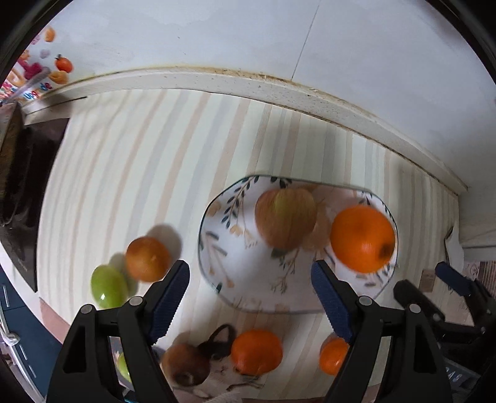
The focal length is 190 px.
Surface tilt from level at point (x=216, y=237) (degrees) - 35 degrees
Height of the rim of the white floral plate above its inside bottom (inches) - 0.8 inches
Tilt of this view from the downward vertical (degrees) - 11 degrees
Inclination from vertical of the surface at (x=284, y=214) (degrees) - 71 degrees
